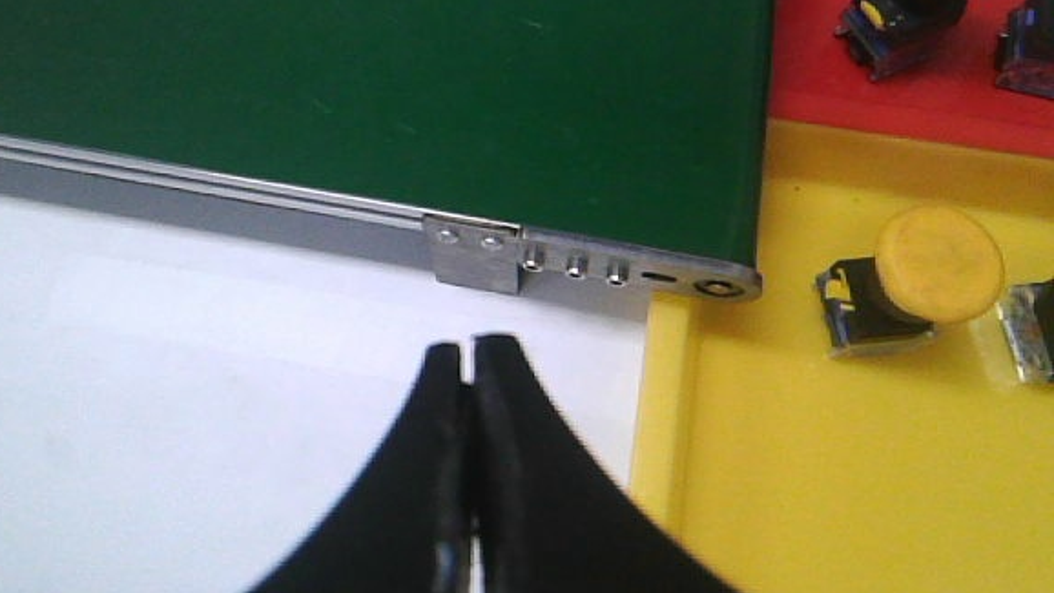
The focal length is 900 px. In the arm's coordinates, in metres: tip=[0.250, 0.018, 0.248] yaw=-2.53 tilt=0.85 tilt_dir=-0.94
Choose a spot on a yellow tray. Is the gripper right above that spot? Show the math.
Yellow tray: pixel (878, 488)
Going straight down, the gripper lands at: (506, 563)
Offset right in the picture ≈ 0.133 m
Offset up in the picture ≈ 0.023 m
Picture right, in the arm's axes = (cos(yaw), sin(yaw)) = (cos(-2.53), sin(-2.53)) = (-0.819, -0.574)
Picture up, in the arm's axes = (-sin(yaw), cos(yaw)) = (0.574, -0.819)
Move = offset right × picture right + offset up × picture up = 0.133 × (-0.819, -0.574) + 0.023 × (0.574, -0.819) = (-0.096, -0.095) m
Target = tip + move = (0.250, 0.018) + (-0.096, -0.095) = (0.154, -0.077) m
Distance to move = √((-0.096)² + (-0.095)²) = 0.135 m
Lined up (within 0.02 m)? 0.135 ≥ 0.02, so no
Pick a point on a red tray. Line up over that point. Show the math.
Red tray: pixel (950, 103)
Going straight down, the gripper lands at: (506, 563)
Offset right in the picture ≈ 0.195 m
Offset up in the picture ≈ 0.175 m
Picture right, in the arm's axes = (cos(yaw), sin(yaw)) = (cos(-2.53), sin(-2.53)) = (-0.819, -0.574)
Picture up, in the arm's axes = (-sin(yaw), cos(yaw)) = (0.574, -0.819)
Move = offset right × picture right + offset up × picture up = 0.195 × (-0.819, -0.574) + 0.175 × (0.574, -0.819) = (-0.059, -0.255) m
Target = tip + move = (0.250, 0.018) + (-0.059, -0.255) = (0.191, -0.237) m
Distance to move = √((-0.059)² + (-0.255)²) = 0.262 m
Lined up to begin with (within 0.02 m)? 0.262 ≥ 0.02, so no
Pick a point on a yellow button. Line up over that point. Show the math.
Yellow button: pixel (938, 263)
Going straight down, the gripper lands at: (506, 563)
Offset right in the picture ≈ 0.137 m
Offset up in the picture ≈ 0.077 m
Picture right, in the arm's axes = (cos(yaw), sin(yaw)) = (cos(-2.53), sin(-2.53)) = (-0.819, -0.574)
Picture up, in the arm's axes = (-sin(yaw), cos(yaw)) = (0.574, -0.819)
Move = offset right × picture right + offset up × picture up = 0.137 × (-0.819, -0.574) + 0.077 × (0.574, -0.819) = (-0.068, -0.142) m
Target = tip + move = (0.250, 0.018) + (-0.068, -0.142) = (0.182, -0.124) m
Distance to move = √((-0.068)² + (-0.142)²) = 0.157 m
Lined up to begin with (within 0.02 m)? 0.157 ≥ 0.02, so no
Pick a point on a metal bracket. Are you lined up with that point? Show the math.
Metal bracket: pixel (473, 250)
Going straight down, the gripper lands at: (506, 563)
Offset right in the picture ≈ -0.009 m
Offset up in the picture ≈ 0.098 m
Picture right, in the arm's axes = (cos(yaw), sin(yaw)) = (cos(-2.53), sin(-2.53)) = (-0.819, -0.574)
Picture up, in the arm's axes = (-sin(yaw), cos(yaw)) = (0.574, -0.819)
Move = offset right × picture right + offset up × picture up = -0.009 × (-0.819, -0.574) + 0.098 × (0.574, -0.819) = (0.064, -0.075) m
Target = tip + move = (0.250, 0.018) + (0.064, -0.075) = (0.314, -0.057) m
Distance to move = √(0.064² + (-0.075)²) = 0.099 m
Lined up (within 0.02 m)? 0.099 ≥ 0.02, so no
